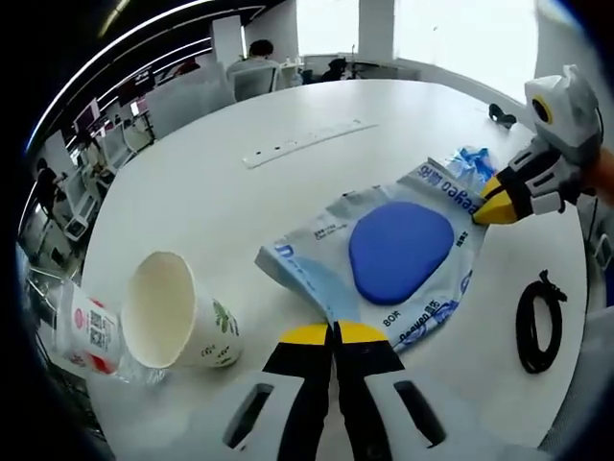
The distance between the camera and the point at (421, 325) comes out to 0.126 m.
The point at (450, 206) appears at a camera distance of 0.180 m.
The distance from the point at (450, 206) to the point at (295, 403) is 0.209 m.
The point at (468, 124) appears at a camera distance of 0.468 m.
